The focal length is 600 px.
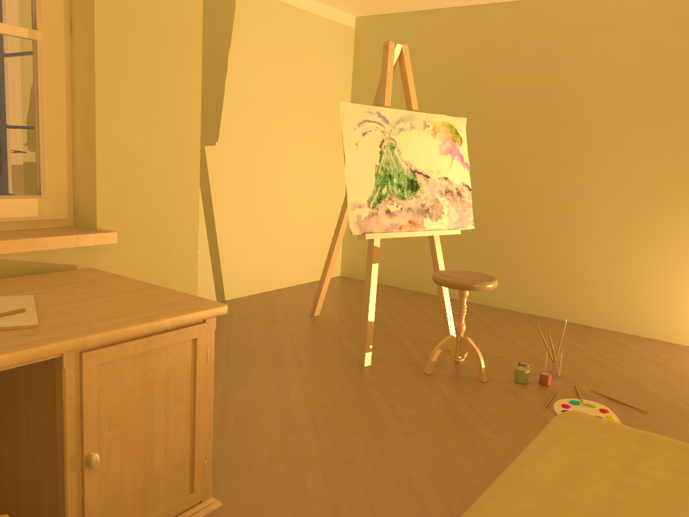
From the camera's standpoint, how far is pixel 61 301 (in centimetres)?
160

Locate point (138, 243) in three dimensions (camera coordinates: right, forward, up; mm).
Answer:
(-774, 2240, 57)

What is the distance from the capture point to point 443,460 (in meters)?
2.34

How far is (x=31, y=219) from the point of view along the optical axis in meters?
2.03

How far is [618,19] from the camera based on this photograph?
4.17m

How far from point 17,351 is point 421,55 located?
451 centimetres

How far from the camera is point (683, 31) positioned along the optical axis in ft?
13.0

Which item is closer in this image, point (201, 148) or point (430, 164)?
point (430, 164)

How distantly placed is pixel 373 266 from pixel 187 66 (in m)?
1.54

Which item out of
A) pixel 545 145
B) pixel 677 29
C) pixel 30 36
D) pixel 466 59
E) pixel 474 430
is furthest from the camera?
pixel 466 59

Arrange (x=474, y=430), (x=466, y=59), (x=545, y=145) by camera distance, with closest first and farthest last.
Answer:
(x=474, y=430)
(x=545, y=145)
(x=466, y=59)

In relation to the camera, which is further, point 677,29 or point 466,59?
point 466,59

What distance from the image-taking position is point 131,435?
150 centimetres

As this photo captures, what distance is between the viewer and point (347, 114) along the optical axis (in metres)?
3.24

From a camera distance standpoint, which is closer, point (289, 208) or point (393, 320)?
point (393, 320)

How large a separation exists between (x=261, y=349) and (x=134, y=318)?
6.80 feet

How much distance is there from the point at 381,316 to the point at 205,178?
1621 mm

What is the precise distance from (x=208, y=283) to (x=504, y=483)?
3360 millimetres

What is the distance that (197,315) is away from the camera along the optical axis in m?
1.60

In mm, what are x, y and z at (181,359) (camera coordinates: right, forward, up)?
(-438, 1601, -270)

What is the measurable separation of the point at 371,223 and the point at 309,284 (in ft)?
7.04

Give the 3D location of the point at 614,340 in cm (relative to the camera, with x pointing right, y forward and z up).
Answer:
(188, 414, -57)

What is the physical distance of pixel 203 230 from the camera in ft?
14.2
